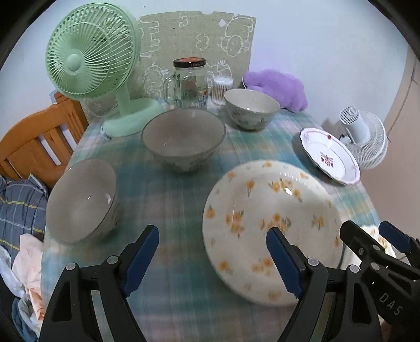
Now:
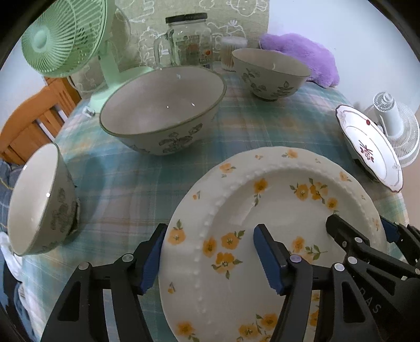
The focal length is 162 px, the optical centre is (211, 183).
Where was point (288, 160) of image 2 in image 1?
[266, 169]
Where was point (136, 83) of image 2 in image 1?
[160, 119]
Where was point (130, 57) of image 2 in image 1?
[136, 88]
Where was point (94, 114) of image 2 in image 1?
[110, 137]
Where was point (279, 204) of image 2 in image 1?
[261, 197]
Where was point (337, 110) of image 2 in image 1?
[301, 132]
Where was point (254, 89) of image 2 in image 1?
[240, 123]
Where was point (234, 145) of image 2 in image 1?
[229, 164]
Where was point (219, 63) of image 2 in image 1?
[210, 98]
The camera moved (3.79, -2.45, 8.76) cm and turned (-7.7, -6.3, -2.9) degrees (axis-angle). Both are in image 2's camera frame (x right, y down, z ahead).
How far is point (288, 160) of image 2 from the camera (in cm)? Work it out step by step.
Same point in image 1: (266, 169)
Lens distortion: too large to triangulate
Estimated depth: about 13.0 cm
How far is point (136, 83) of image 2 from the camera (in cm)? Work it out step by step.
Same point in image 1: (160, 119)
Lens distortion: too large to triangulate
Estimated depth: about 15.1 cm
